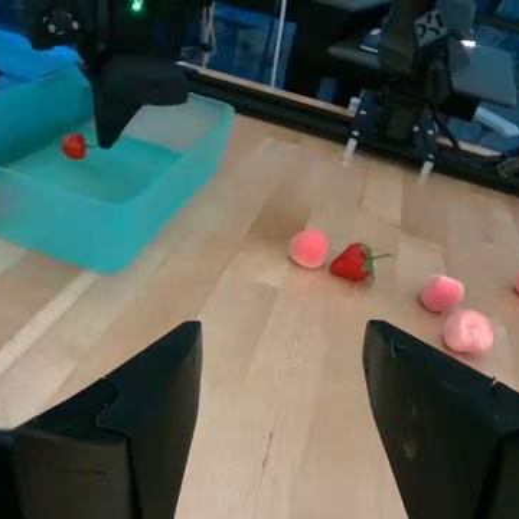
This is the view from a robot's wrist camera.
(1) Find the left/right offset of the red cherry at (x=74, y=142) relative to the tips of the gripper. Report lengths in inches.
Solution: 7.1 left
(2) Find the left/right offset of the small red leafy strawberry at (x=352, y=265) relative to the tips of the gripper. Report lengths in inches.
Solution: 3.2 right
(3) How far above or below the gripper's pointing line is the red cherry at (x=74, y=142) in the wrist camera image? Report lengths in inches.
Solution: 0.5 up
